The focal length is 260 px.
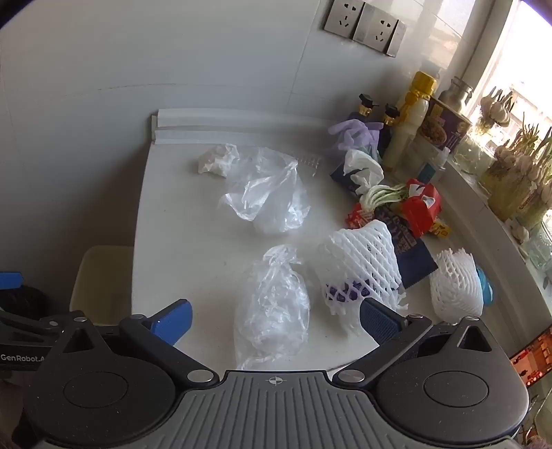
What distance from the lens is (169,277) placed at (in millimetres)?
262

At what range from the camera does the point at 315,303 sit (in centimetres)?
28.0

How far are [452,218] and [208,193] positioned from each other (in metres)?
0.463

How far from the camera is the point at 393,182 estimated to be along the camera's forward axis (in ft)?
1.690

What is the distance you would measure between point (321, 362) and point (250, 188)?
7.10 inches

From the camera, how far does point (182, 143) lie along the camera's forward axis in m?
0.428

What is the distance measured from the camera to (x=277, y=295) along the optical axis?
0.695 ft

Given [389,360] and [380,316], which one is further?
[380,316]

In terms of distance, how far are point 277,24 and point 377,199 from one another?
0.331m

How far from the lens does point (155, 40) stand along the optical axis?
0.278m

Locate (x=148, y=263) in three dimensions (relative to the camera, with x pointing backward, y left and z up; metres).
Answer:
(-0.266, 0.146, -0.025)

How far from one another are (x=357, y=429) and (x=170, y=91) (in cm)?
47.7

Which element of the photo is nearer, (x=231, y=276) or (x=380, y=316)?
(x=380, y=316)

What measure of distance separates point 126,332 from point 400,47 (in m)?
0.600

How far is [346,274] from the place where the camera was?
0.818 ft

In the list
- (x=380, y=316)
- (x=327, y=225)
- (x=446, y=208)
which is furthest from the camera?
(x=446, y=208)

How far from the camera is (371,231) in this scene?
0.262m

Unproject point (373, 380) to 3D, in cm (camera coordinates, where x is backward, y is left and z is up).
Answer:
(-5.6, -2.5, -3.6)

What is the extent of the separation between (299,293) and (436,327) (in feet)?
0.482

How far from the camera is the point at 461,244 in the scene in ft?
1.366

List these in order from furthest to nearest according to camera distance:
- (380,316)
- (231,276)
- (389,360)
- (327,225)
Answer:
(327,225) > (231,276) > (380,316) > (389,360)

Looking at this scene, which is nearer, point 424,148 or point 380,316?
point 380,316

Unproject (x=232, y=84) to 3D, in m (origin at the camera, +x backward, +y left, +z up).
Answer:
(-0.384, 0.077, 0.271)
